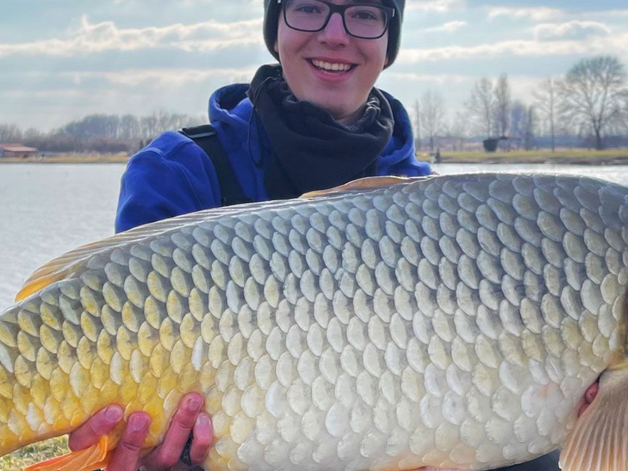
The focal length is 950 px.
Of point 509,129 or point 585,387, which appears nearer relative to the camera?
point 585,387

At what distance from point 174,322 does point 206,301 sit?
5 centimetres

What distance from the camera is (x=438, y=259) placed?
1333 mm

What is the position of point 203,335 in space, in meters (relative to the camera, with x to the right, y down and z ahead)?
(-0.15, 0.14, 1.29)

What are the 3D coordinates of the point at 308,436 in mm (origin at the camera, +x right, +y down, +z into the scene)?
(-7, 274, 1283)

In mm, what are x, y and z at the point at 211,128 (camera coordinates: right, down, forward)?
(-219, -229, 2038)

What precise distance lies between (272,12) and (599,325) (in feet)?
4.10

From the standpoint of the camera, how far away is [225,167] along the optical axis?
196 cm

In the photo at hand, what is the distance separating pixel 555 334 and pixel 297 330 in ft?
1.21

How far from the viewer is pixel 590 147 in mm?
54696

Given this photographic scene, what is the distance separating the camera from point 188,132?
2.04 m

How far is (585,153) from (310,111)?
4819cm

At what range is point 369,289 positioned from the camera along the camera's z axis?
1301 millimetres

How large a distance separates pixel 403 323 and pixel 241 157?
81 cm

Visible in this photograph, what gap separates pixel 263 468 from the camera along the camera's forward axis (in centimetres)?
132

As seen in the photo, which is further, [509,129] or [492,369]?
[509,129]

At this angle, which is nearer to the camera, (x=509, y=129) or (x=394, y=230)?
(x=394, y=230)

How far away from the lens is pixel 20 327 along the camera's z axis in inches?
50.9

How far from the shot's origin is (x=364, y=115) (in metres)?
2.18

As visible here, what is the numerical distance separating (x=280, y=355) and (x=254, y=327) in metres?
0.05

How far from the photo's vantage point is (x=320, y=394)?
1.27 metres
